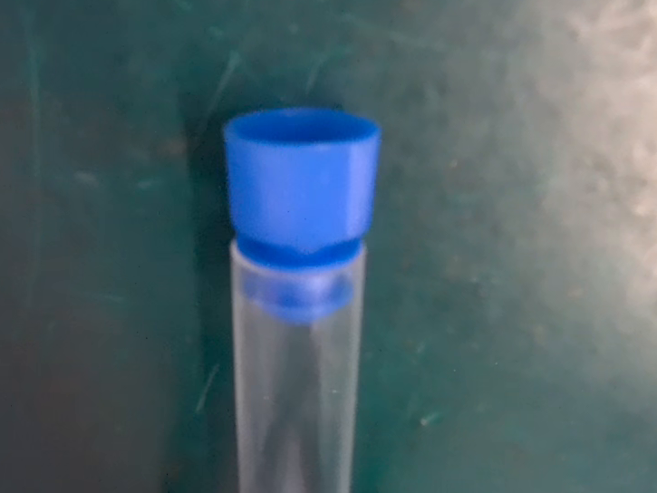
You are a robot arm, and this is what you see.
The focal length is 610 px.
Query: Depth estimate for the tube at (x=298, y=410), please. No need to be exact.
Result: 8 cm
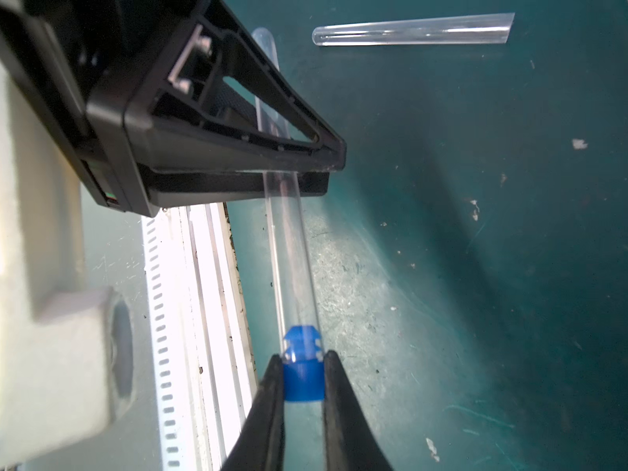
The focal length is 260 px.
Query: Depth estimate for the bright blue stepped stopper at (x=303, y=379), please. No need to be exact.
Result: 9 cm
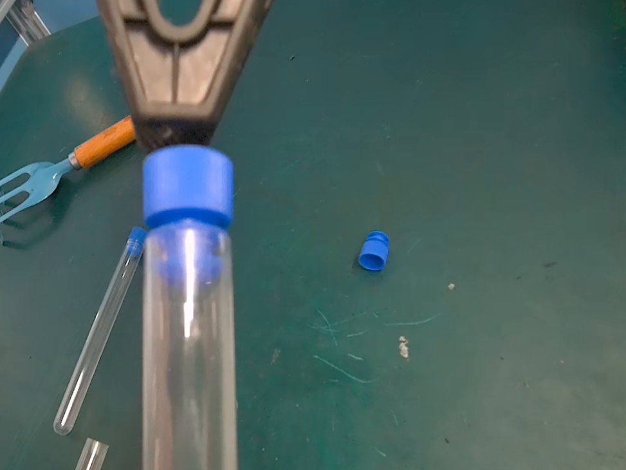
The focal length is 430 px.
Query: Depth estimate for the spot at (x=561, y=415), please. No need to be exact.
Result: 23 cm
